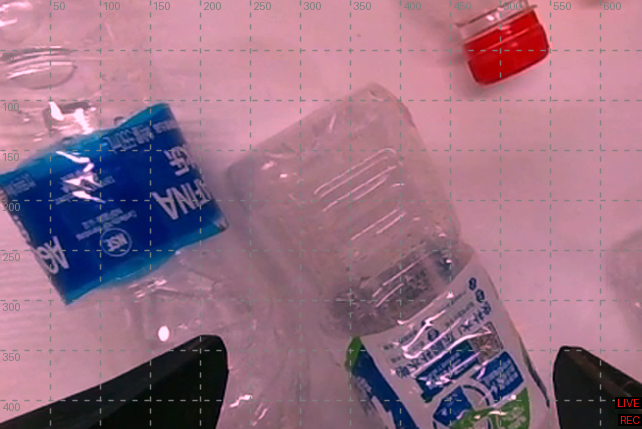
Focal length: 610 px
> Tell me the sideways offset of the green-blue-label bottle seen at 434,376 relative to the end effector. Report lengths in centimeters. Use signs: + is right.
1.4
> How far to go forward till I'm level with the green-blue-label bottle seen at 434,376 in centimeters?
2.7
